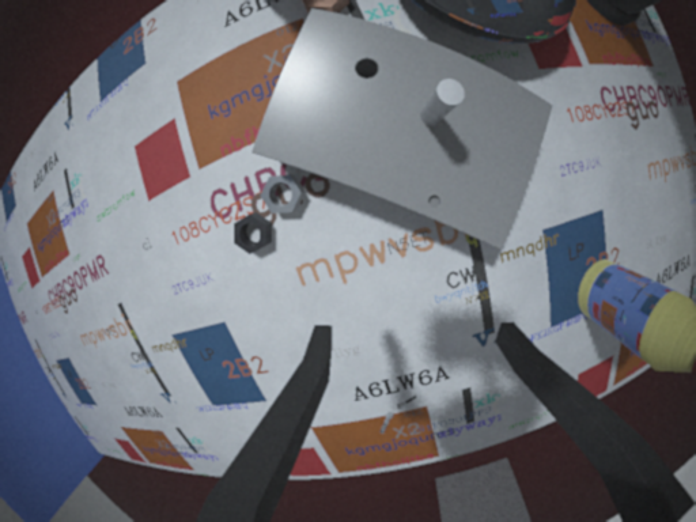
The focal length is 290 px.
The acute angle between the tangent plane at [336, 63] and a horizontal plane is 0°.
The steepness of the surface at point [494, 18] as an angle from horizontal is 3°.
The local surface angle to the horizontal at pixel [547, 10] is 42°.
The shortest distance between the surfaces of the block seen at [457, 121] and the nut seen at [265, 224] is 0.043 m.
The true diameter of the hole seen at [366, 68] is 0.013 m.
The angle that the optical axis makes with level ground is 74°.
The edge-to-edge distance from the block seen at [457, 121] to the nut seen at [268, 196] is 0.007 m.
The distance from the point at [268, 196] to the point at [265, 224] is 0.020 m.
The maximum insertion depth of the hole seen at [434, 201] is 0.004 m.
